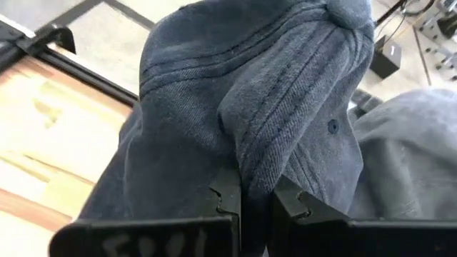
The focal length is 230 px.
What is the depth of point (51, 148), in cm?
33.5
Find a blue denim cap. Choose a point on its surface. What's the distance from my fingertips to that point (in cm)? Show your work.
Where the fingertips would meet: at (251, 170), depth ≈ 11.0 cm
Blue denim cap: at (254, 64), depth ≈ 10.4 cm
Ahead = object depth - fingertip depth = 10.4 - 11.0 = -0.6 cm
Right of the fingertips ≈ 0.1 cm
Down from the fingertips ≈ -4.9 cm
Total distance = √(ahead² + right² + down²) = √((-0.6)² + 0.1² + (-4.9)²) = 4.9 cm
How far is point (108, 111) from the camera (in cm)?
39.3
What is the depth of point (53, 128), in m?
0.35
